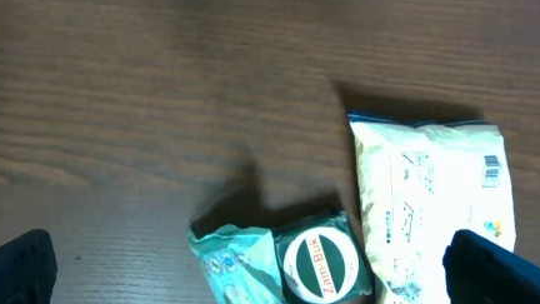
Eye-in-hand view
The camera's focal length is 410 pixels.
1. Is the packet at [434, 177] leftward or rightward of the gripper?
right
